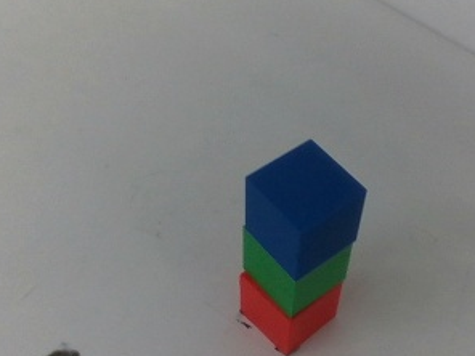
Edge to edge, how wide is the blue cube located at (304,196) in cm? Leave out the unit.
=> 6.5
